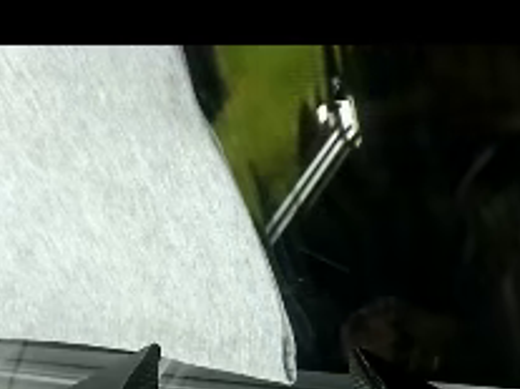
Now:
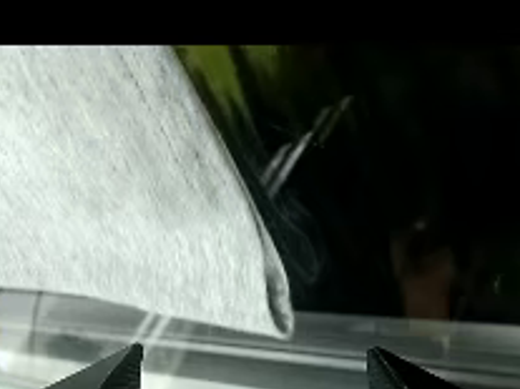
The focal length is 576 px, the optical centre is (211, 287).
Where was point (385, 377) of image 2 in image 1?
on the gripper
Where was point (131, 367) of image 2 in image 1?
on the gripper
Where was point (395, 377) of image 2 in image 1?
on the gripper
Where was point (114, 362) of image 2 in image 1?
on the gripper
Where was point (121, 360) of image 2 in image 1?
on the gripper
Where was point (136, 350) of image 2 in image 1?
on the gripper
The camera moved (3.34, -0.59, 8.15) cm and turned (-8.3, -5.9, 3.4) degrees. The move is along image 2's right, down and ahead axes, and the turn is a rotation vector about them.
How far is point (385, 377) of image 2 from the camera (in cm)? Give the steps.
Match in image 1: it moves with the camera, so can't triangulate
Estimated depth ≈ 14.8 cm
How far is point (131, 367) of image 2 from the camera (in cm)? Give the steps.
Match in image 1: it moves with the camera, so can't triangulate
Estimated depth ≈ 15.6 cm
